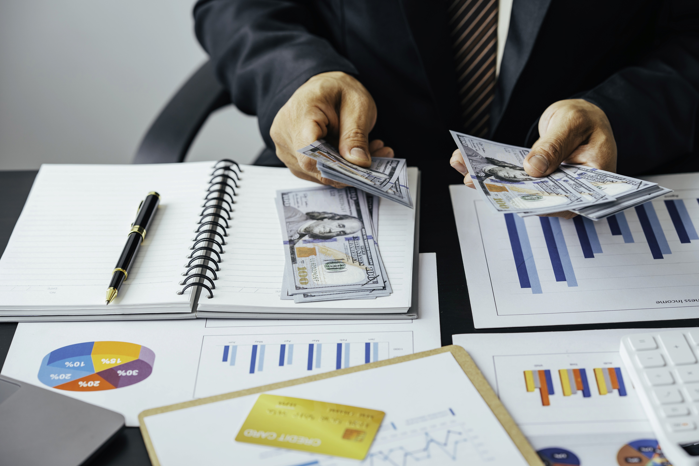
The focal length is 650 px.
Input: the camera and the hundred dollar bill at pixel (516, 182) more than 100 cm apart?
Output: No.
Input: Find the distance between the lined notebook page at pixel (267, 251) and the camera.
Output: 53.0 cm.
Input: Taking the gold credit card at pixel (311, 425) as the closer one, how much farther is point (189, 319)?
Output: 8.5 cm.
Input: Distance of point (130, 372) from the lens?
Output: 45.1 cm.
Input: Need depth of point (352, 323) from the camera.
Output: 47.9 cm.
Input: Point (250, 244) is how far from the camera?
Output: 53.7 cm.
Input: Next, the distance between point (189, 319) and the gold credit card at pixel (311, 425).
Output: 14.0 cm.
